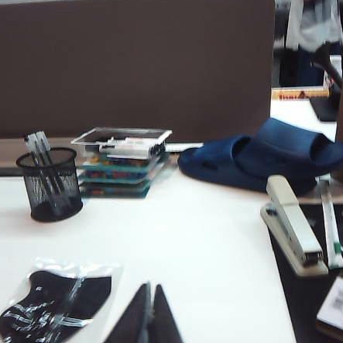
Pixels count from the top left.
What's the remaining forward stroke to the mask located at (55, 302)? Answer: 7.5 in
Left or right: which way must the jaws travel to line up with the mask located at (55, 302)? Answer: left
